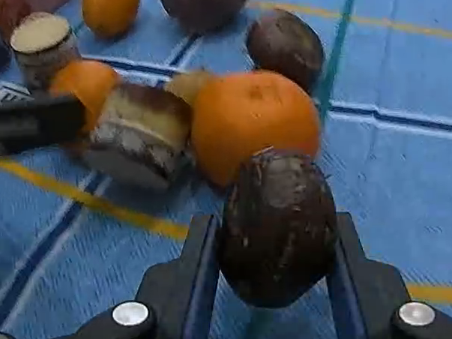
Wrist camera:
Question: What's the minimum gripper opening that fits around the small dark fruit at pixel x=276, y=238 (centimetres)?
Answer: 2.7 centimetres

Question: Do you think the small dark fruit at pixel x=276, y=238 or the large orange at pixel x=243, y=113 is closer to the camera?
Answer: the small dark fruit

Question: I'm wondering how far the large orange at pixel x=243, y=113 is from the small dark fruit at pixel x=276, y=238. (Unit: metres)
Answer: 0.061 metres

